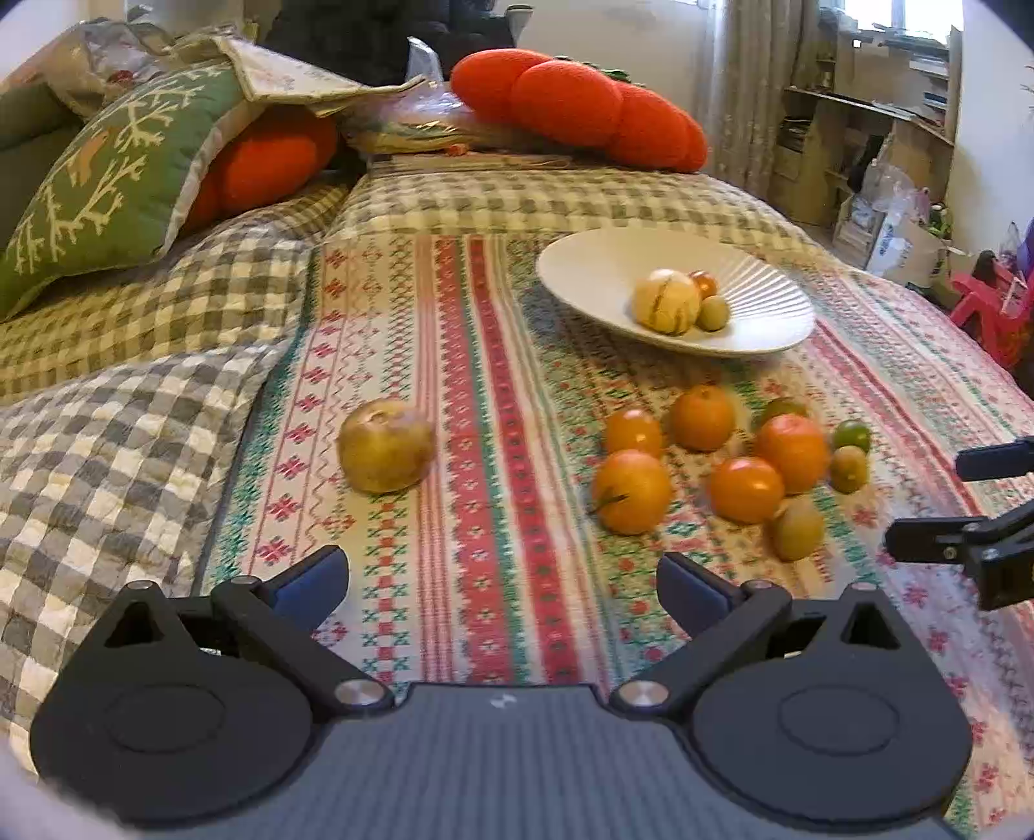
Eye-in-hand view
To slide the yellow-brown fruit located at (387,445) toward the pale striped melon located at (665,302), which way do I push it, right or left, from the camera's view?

Right

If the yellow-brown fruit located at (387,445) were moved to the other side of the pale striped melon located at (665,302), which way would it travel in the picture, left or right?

Right

